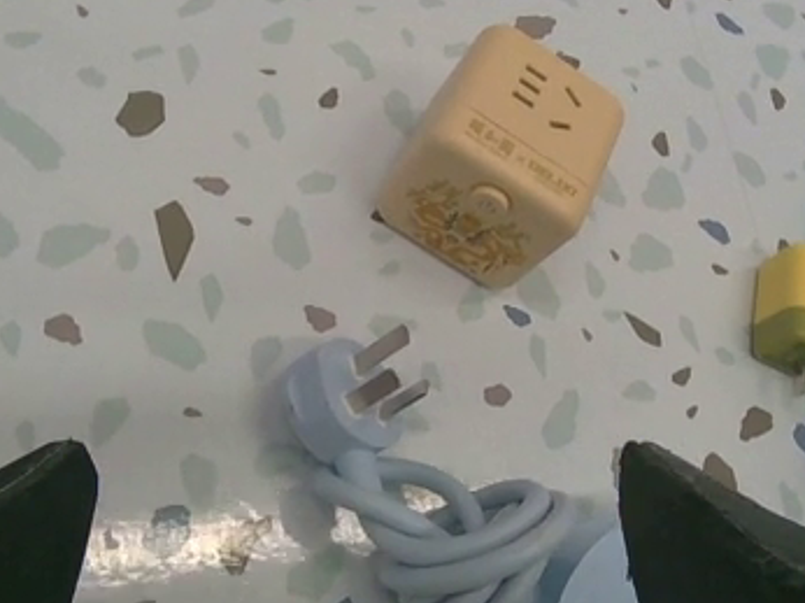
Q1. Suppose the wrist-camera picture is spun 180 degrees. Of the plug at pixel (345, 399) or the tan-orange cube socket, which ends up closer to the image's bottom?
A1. The tan-orange cube socket.

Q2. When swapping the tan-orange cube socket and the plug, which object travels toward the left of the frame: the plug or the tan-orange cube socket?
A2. The tan-orange cube socket.

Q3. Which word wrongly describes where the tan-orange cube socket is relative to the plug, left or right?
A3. Left.

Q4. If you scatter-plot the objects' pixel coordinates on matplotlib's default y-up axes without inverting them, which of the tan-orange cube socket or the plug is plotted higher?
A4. The plug.

